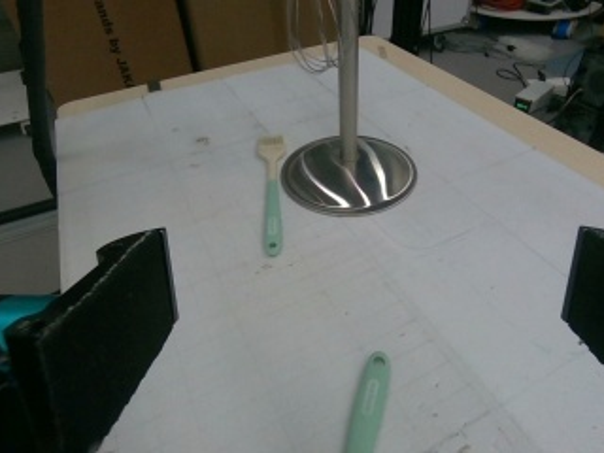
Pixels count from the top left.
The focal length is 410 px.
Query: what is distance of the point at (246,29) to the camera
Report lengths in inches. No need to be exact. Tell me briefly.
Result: The point at (246,29) sits 71 in from the camera.
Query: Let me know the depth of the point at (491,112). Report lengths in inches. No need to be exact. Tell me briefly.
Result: In camera coordinates, the point at (491,112) has a depth of 22 in.
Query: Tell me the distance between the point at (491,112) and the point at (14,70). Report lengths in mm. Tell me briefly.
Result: The distance of the point at (491,112) from the point at (14,70) is about 2574 mm.
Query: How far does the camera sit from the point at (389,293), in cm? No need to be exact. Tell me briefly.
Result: From the lens, the point at (389,293) is about 32 cm away.
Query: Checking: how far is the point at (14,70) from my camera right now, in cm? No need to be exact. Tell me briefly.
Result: Along the camera's viewing axis, the point at (14,70) is 227 cm out.
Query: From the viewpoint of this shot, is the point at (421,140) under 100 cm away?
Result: Yes
